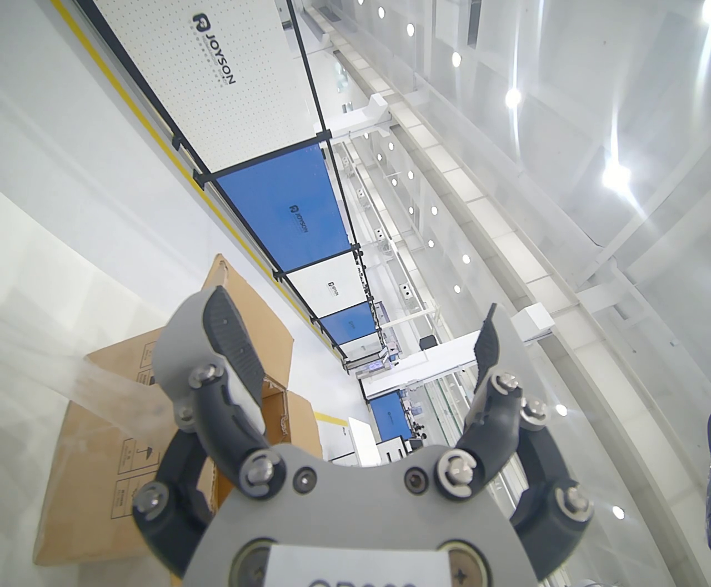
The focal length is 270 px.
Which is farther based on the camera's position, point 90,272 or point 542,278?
point 542,278

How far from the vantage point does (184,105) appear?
171.4 cm

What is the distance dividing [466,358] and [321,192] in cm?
478.5

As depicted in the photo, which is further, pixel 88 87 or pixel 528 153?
pixel 528 153

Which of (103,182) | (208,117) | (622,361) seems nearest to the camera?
(103,182)

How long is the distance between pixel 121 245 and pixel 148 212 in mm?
359

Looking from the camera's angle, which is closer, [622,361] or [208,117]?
[208,117]

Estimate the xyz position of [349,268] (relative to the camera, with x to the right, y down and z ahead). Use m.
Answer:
(-0.171, -0.346, 3.636)

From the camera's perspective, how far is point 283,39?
160.1cm

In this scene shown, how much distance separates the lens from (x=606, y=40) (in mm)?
3003

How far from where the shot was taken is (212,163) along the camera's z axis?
2.070m

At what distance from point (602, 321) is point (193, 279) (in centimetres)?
609.8

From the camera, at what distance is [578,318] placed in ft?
15.562

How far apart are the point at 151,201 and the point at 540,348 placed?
6589 millimetres

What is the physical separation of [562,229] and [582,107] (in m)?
1.963

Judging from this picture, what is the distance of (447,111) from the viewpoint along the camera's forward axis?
620.7cm

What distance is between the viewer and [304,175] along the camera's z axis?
2395 mm

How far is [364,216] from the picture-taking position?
8.181 m

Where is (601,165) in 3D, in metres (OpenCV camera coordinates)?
(3.655, -1.962, 3.801)

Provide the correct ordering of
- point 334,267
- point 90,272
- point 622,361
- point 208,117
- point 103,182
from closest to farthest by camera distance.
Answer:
point 90,272 < point 103,182 < point 208,117 < point 334,267 < point 622,361

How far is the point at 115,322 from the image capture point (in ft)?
1.311

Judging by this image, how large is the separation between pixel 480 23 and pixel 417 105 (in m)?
2.594

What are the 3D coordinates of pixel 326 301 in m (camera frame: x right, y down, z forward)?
(-0.553, 0.115, 4.100)
